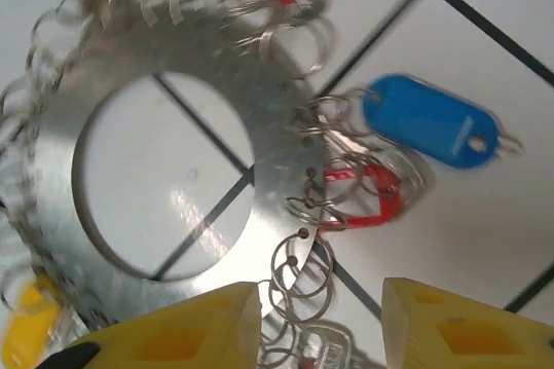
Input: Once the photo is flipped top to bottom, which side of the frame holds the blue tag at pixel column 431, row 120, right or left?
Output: Right.
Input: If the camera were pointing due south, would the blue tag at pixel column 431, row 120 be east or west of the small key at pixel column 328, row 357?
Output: West.
